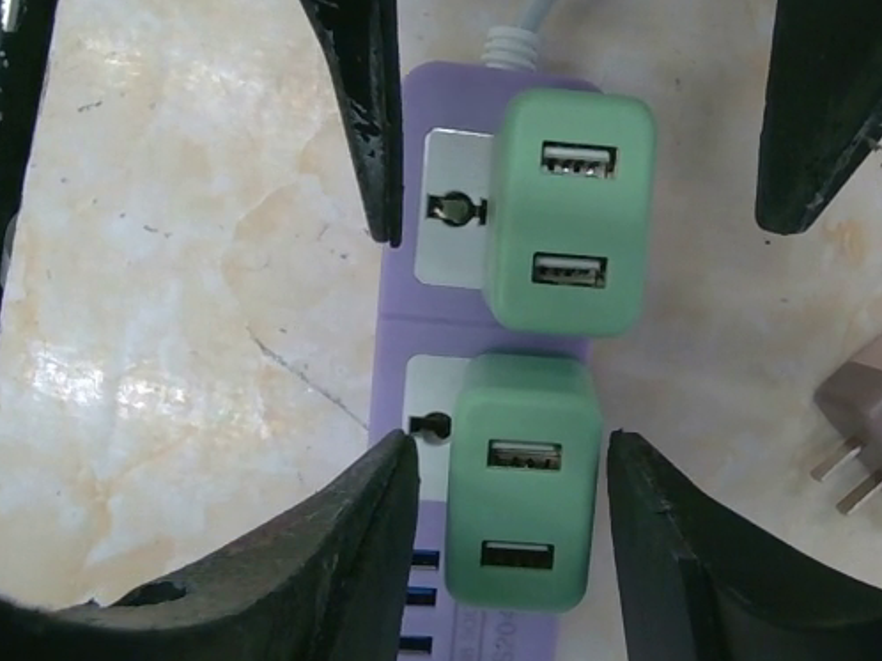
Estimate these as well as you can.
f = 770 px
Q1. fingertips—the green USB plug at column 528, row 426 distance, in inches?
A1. 0.9 in

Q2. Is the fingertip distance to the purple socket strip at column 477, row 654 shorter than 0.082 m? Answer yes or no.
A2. yes

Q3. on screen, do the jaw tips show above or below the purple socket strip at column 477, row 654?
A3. above

